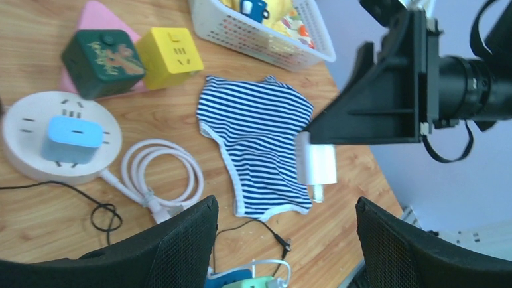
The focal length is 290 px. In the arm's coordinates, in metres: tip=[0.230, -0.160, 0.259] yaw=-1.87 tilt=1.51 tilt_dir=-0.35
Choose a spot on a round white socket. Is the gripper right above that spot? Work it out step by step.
Round white socket: pixel (28, 116)
Going straight down, the gripper lands at: (136, 279)
Error right in the image: about -0.153 m
Error up in the image: about 0.121 m
Image right, in the arm's axes = (cos(yaw), sin(yaw)) = (cos(-1.87), sin(-1.87)) = (-0.295, -0.956)
Image up, in the arm's axes = (-sin(yaw), cos(yaw)) = (0.956, -0.295)
Move = error right * image right + error up * image up = -0.153 * (-0.295, -0.956) + 0.121 * (0.956, -0.295) = (0.161, 0.111) m
Goal = tip + move = (0.230, -0.160) + (0.161, 0.111) = (0.391, -0.049) m
Length of the move = sqrt(0.161^2 + 0.111^2) = 0.196 m
Lined up (within 0.02 m)? 0.196 >= 0.02, so no
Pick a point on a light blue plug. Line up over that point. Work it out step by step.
Light blue plug: pixel (73, 142)
Going straight down, the gripper lands at: (136, 279)
Error right in the image: about -0.107 m
Error up in the image: about 0.088 m
Image right, in the arm's axes = (cos(yaw), sin(yaw)) = (cos(-1.87), sin(-1.87)) = (-0.295, -0.956)
Image up, in the arm's axes = (-sin(yaw), cos(yaw)) = (0.956, -0.295)
Move = error right * image right + error up * image up = -0.107 * (-0.295, -0.956) + 0.088 * (0.956, -0.295) = (0.116, 0.076) m
Goal = tip + move = (0.230, -0.160) + (0.116, 0.076) = (0.346, -0.084) m
Length of the move = sqrt(0.116^2 + 0.076^2) = 0.139 m
Already lined up (within 0.02 m)? 0.139 >= 0.02, so no
